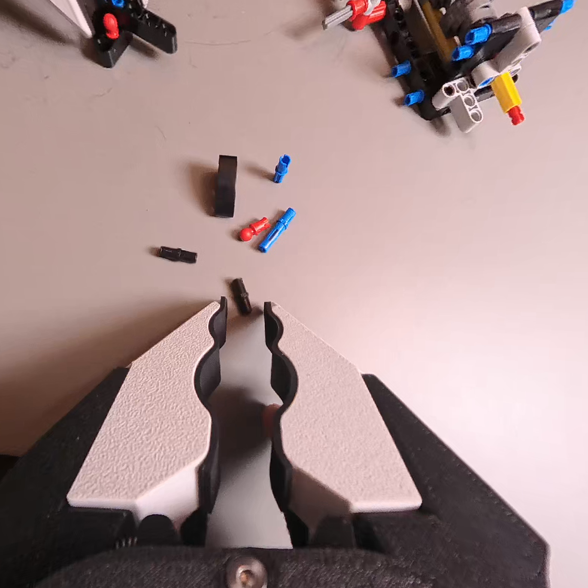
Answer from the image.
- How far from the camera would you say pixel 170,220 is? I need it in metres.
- 0.156 m or so.
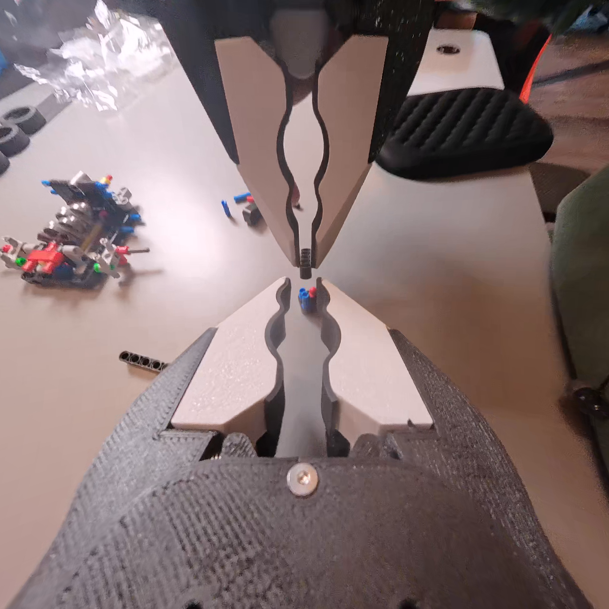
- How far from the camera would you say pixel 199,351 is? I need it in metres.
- 0.085 m or so.
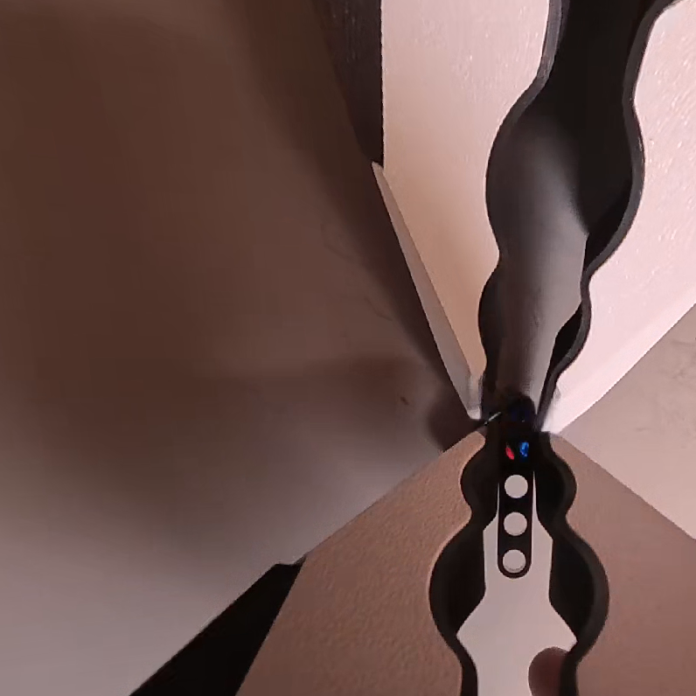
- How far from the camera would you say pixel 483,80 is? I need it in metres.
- 0.117 m or so.
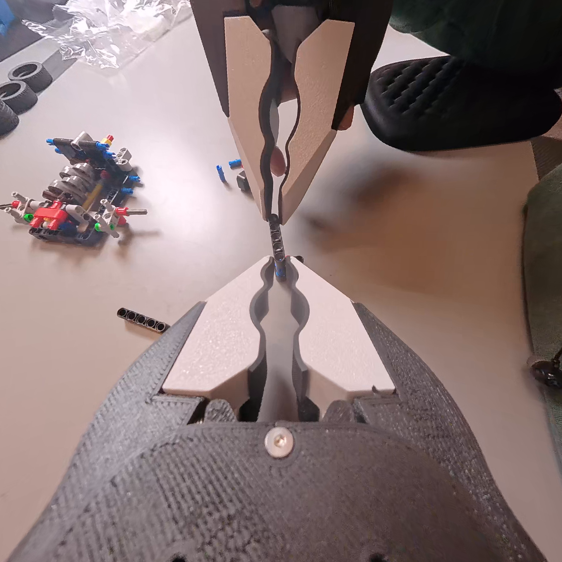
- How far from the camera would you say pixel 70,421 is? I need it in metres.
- 0.148 m or so.
